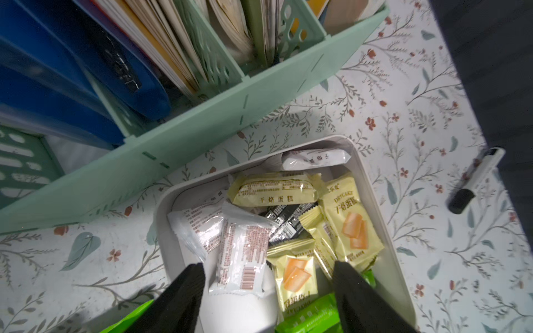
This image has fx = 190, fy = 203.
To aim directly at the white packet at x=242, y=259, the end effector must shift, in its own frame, down.
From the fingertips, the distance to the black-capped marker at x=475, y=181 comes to 354 mm.
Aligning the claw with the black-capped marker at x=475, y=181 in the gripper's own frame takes 306 mm to the right and 52 mm down.
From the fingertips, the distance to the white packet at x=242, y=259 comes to 86 mm.
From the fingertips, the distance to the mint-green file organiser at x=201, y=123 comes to 99 mm.
